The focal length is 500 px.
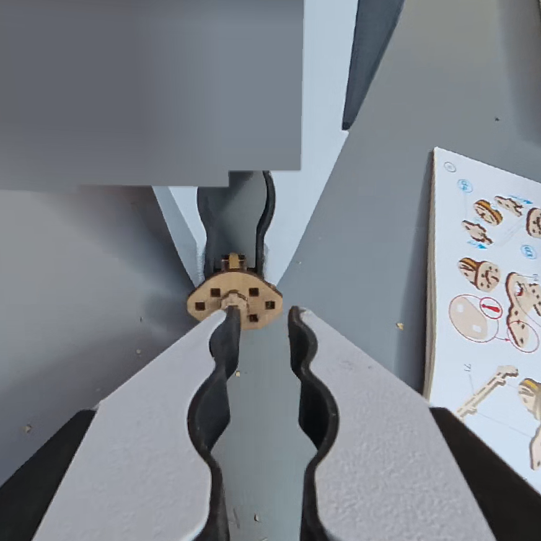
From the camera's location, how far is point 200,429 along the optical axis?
0.307 ft

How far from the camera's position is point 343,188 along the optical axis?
0.235 m

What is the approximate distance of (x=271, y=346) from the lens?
188mm

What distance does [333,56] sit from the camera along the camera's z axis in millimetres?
160

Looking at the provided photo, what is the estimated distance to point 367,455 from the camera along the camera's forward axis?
0.080 metres

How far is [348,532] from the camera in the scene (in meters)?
0.066
